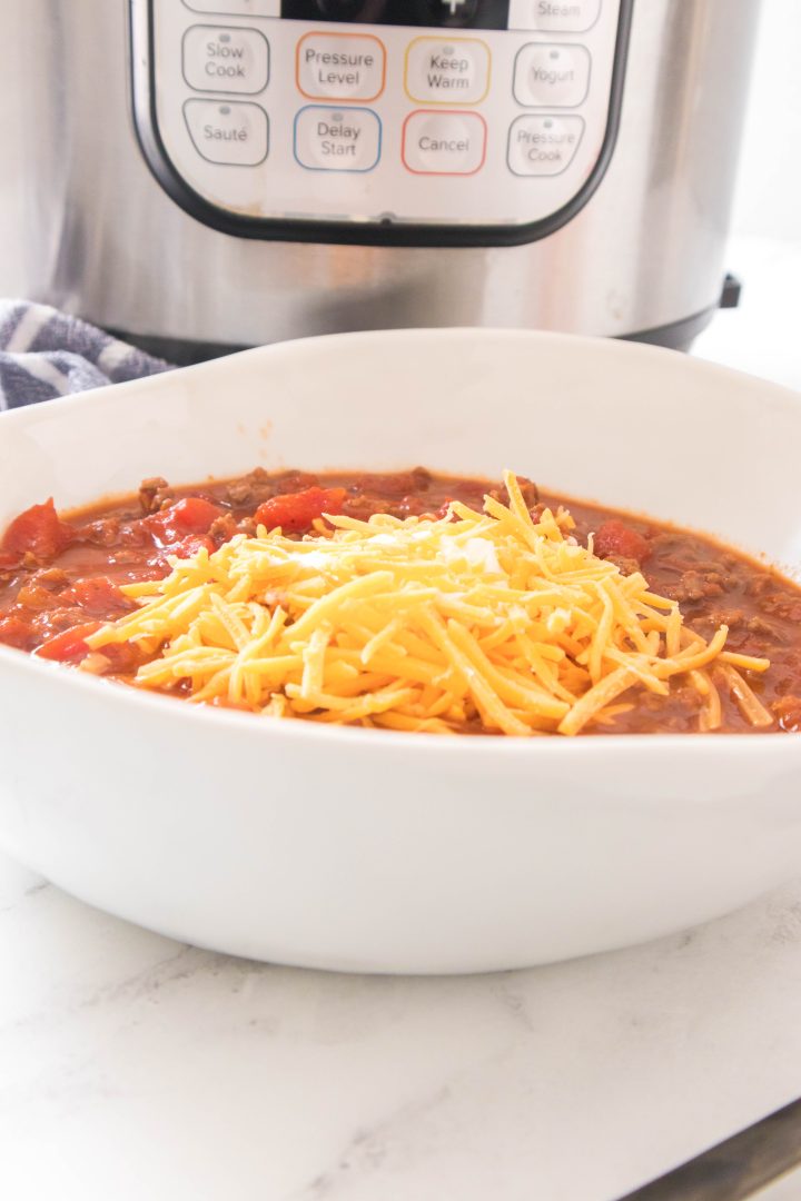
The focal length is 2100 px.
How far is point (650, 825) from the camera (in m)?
0.36
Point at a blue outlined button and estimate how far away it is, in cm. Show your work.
Location: (336, 138)
Endpoints: (295, 135), (379, 141)
Size in pixels = √((379 - 295)² + (141 - 135)²) = 84 px
Real size ≈ 2.2 cm
Distance from the camera = focal length · real size / size in pixels = 2100 · 2.2 / 84 = 55.0 cm
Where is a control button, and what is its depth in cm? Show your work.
Location: (342, 66)
Endpoints: (297, 63), (386, 69)
Size in pixels = √((386 - 297)² + (69 - 63)²) = 89 px
Real size ≈ 2.2 cm
Distance from the camera = focal length · real size / size in pixels = 2100 · 2.2 / 89 = 51.9 cm
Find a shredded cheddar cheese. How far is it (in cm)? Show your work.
Location: (423, 626)
Endpoints: (91, 635), (764, 659)
Size in pixels = √((764 - 91)² + (659 - 635)²) = 673 px
Real size ≈ 13.6 cm
Distance from the camera = focal length · real size / size in pixels = 2100 · 13.6 / 673 = 42.4 cm
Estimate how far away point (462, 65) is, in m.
0.53
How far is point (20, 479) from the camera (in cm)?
50.8
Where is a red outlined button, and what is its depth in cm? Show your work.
Location: (443, 144)
Endpoints: (404, 141), (485, 144)
Size in pixels = √((485 - 404)² + (144 - 141)²) = 81 px
Real size ≈ 2.1 cm
Distance from the camera = focal length · real size / size in pixels = 2100 · 2.1 / 81 = 54.4 cm
